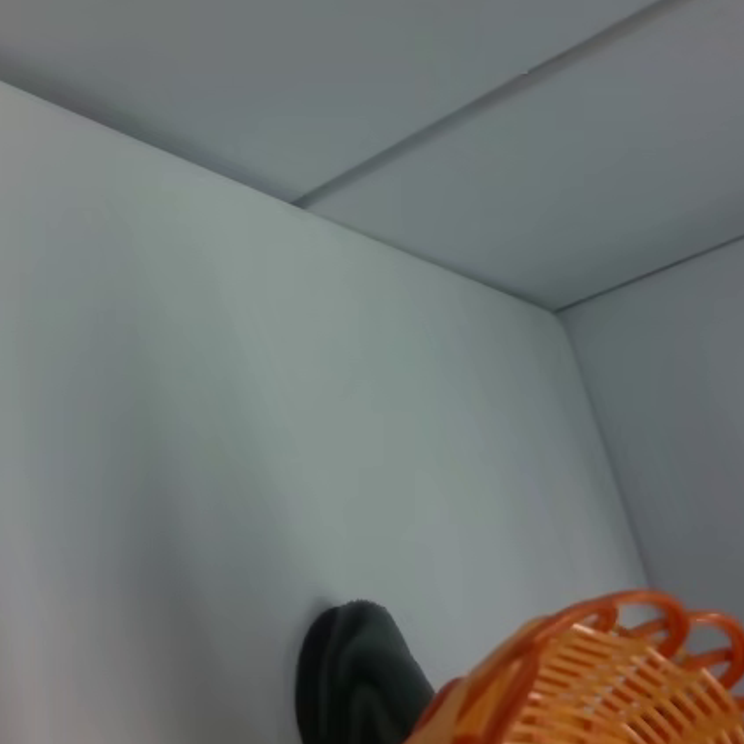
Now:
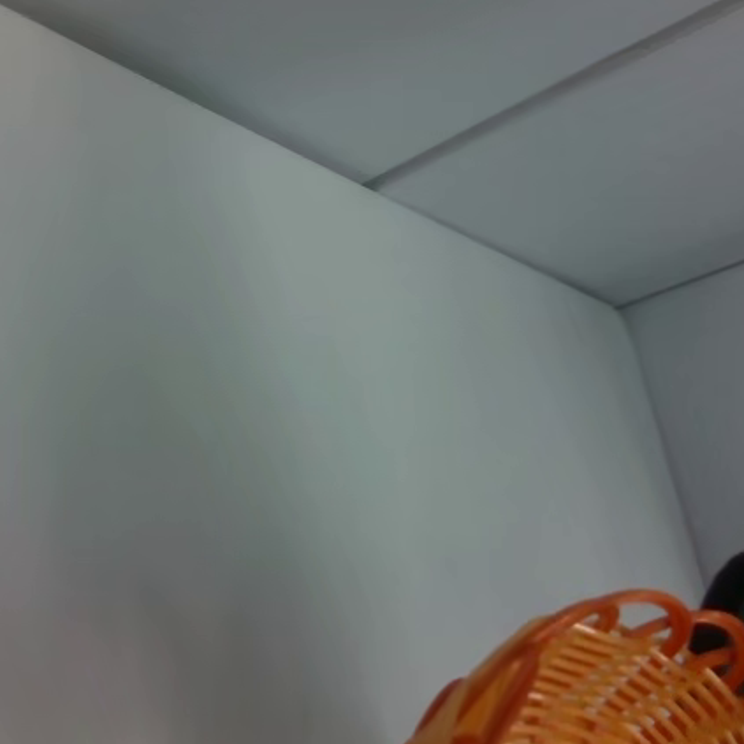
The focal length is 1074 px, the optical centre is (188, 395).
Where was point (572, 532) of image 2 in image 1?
[516, 541]
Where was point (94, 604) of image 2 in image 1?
[19, 652]
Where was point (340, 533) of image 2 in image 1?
[277, 560]
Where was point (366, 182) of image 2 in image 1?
[295, 200]
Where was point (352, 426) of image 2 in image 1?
[287, 450]
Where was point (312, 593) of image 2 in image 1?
[249, 623]
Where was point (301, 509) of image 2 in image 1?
[236, 538]
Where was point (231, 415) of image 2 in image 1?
[160, 447]
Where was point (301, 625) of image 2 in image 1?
[239, 657]
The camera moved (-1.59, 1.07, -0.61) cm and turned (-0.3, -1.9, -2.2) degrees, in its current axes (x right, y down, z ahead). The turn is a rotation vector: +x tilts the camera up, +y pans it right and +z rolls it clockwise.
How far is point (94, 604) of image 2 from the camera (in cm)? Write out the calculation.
Match in image 1: (19, 652)
Lens distortion: small
With the camera's turn undone = (19, 652) rotated by (0.3, 1.9, 2.2) degrees = (46, 639)
Shift in x = 46 - 94 = -48 px
Pixels from centre = 46 - 188 = -142 px
Depth = (focal length * move right - pixels from centre * move ahead) / shift = (1074 * (-1.59) - (-142) * (-0.61)) / (-48) = (-1707.66 - 86.62) / (-48) = -1794.28 / (-48) = 37.4 cm
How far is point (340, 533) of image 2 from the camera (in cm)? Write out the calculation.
Match in image 1: (277, 560)
Lens distortion: small
With the camera's turn undone = (277, 560) rotated by (0.3, 1.9, 2.2) degrees = (307, 559)
Shift in x = 307 - 340 = -33 px
Pixels from centre = 307 - 188 = 119 px
Depth = (focal length * move right - pixels from centre * move ahead) / shift = (1074 * (-1.59) - 119 * (-0.61)) / (-33) = (-1707.66 - (-72.59)) / (-33) = -1635.07 / (-33) = 49.5 cm
